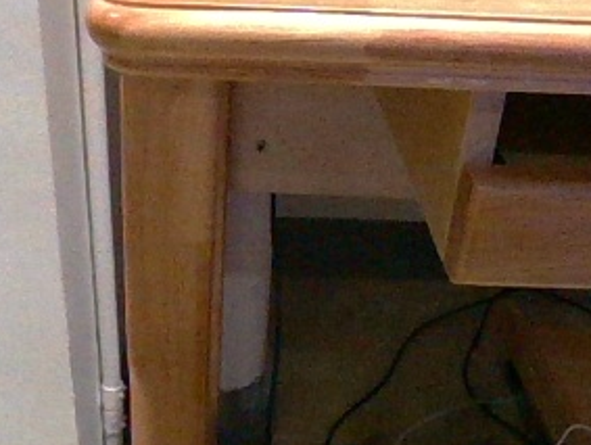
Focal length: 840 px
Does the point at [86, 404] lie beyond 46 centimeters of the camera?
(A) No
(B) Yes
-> (B)
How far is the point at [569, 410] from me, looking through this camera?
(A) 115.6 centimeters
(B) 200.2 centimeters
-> (A)
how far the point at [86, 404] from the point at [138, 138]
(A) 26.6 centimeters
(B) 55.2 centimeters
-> (B)
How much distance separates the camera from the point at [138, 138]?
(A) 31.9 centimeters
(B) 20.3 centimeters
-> (A)
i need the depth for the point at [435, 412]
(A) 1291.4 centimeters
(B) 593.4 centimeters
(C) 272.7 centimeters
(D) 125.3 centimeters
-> (D)
